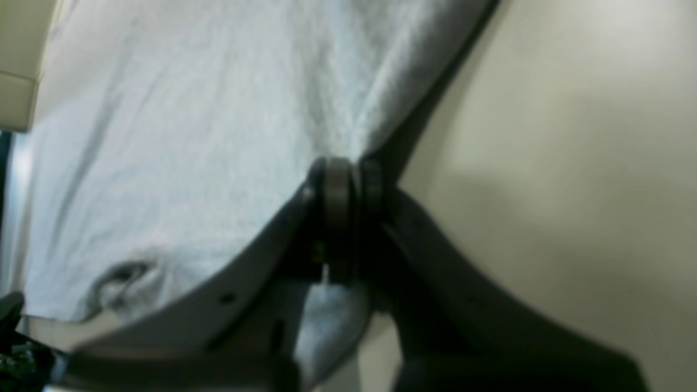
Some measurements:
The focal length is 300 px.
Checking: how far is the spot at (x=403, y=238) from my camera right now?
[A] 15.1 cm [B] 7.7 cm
[B]
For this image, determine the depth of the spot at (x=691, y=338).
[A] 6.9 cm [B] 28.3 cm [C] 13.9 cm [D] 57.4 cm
[A]
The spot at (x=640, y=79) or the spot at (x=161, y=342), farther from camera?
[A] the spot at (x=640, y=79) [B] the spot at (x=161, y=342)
[A]
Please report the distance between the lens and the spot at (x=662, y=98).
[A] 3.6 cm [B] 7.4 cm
[B]
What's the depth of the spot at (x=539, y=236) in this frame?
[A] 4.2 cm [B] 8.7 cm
[B]
